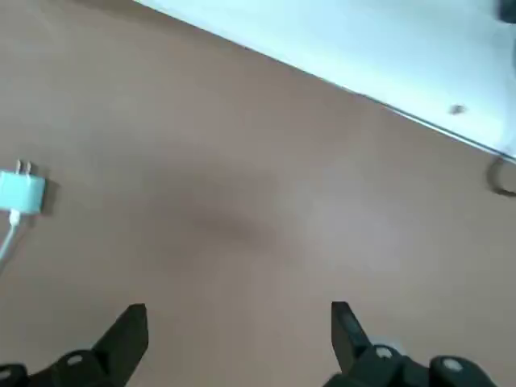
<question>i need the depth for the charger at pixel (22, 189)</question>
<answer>36.4 cm</answer>
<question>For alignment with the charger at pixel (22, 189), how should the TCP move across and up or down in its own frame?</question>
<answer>left by 27.1 cm; up by 3.7 cm</answer>
